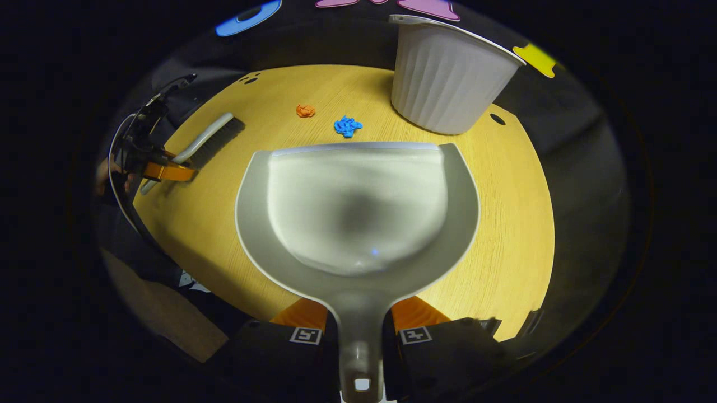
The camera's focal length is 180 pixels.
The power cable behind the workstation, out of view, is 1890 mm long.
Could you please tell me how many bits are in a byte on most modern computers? Eight bits.
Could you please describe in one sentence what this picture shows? A wide-angle view from a gripper shows a pale dustpan held over a light wooden table, with small orange and blue scraps and a ribbed bin beyond it.
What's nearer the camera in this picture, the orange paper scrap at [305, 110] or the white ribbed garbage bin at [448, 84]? white ribbed garbage bin
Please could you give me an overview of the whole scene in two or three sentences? A light wooden tabletop is seen through a round fisheye view with dark surroundings. A grey-white dustpan fills the middle, and beyond it are a small orange scrap, a blue crumpled clump and a ribbed whitish bin. On the left, another device with black and orange parts is by a pale, long-handled object, and some colourful shapes appear along the top edge.
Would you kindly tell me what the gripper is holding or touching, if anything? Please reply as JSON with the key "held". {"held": "grey dustpan"}
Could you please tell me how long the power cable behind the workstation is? The power cable is 1890 mm long.
